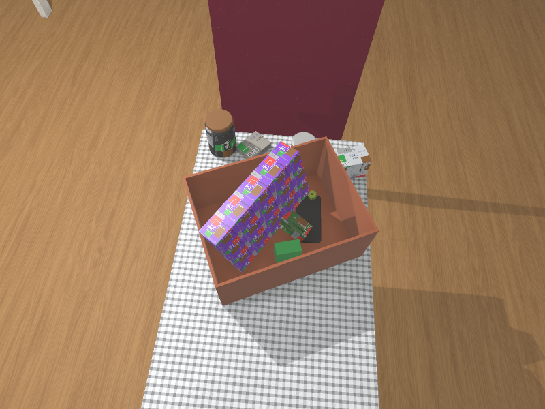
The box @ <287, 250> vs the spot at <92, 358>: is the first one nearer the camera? Yes.
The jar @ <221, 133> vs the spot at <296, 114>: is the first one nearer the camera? Yes.
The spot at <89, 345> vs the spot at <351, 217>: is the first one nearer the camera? No.
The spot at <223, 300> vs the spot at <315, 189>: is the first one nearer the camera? Yes.
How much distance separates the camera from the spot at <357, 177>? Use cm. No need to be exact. 112 cm.
